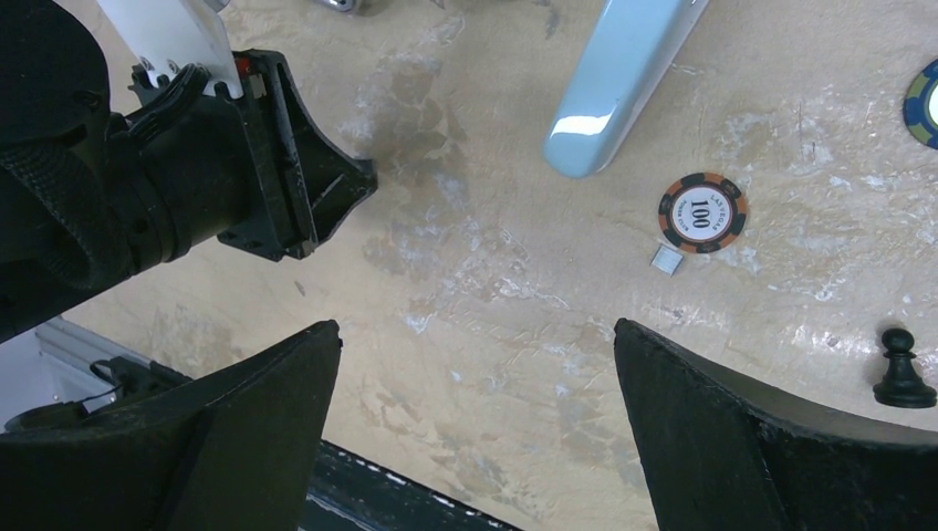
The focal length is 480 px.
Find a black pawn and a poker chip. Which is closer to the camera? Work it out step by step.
Black pawn: at (900, 392), depth ≈ 20.4 cm
Poker chip: at (701, 209), depth ≈ 23.5 cm
Comparison: 20.4 < 23.5
Answer: black pawn
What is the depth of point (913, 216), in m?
0.20
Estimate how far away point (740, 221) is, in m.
0.23
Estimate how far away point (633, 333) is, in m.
0.13
